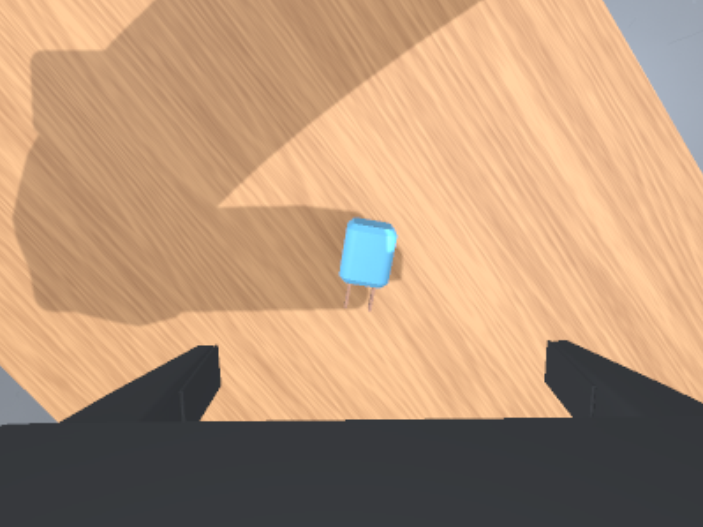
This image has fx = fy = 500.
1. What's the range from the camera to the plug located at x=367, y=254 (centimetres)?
24.2 cm
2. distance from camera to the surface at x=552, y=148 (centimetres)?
25.2 cm
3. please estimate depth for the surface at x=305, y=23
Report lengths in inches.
9.4 in
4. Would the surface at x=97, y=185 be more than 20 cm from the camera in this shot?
yes
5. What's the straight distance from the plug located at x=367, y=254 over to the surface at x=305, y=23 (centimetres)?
11.5 cm
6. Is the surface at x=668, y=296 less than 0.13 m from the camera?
no
